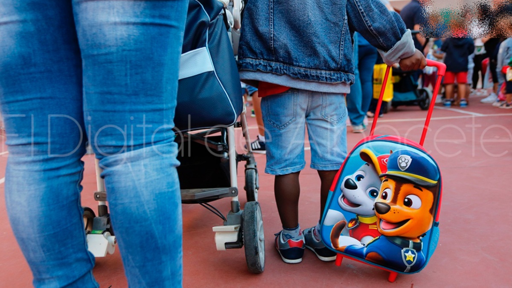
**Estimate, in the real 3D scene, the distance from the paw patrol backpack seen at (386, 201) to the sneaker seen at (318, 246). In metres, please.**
0.28 m.

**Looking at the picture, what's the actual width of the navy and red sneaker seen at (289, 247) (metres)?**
0.08 m.

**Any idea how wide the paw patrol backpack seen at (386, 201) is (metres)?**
0.27 m.

